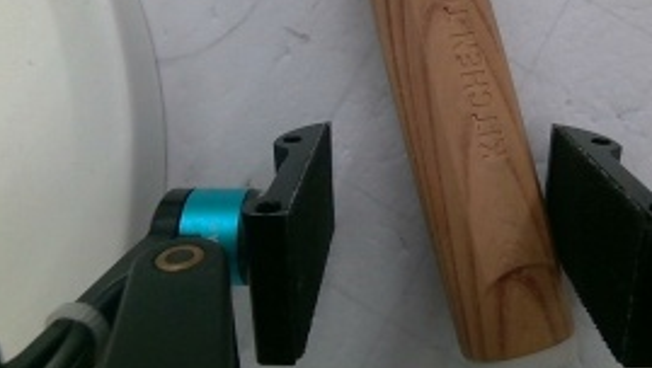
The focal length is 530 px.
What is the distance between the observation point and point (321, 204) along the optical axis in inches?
3.43

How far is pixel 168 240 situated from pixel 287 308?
1.8cm

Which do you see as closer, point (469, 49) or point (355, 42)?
point (469, 49)

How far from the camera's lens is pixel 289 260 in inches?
2.77

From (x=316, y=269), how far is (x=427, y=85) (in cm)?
3.6

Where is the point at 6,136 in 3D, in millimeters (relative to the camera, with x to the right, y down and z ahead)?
(-62, -10, 110)

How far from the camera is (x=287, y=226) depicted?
0.224 feet

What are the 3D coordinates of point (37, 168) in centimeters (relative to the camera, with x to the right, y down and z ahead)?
(-5.5, -0.3, 10.9)

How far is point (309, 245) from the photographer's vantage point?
0.259 ft

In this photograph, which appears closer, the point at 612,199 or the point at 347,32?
the point at 612,199

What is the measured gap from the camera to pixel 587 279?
0.079 metres

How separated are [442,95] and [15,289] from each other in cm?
8.9

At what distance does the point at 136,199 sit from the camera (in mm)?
109

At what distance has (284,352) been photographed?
0.245 ft

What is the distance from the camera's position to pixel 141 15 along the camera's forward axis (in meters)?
0.115

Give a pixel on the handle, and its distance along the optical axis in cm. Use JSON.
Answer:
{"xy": [447, 56], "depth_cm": 8.9}
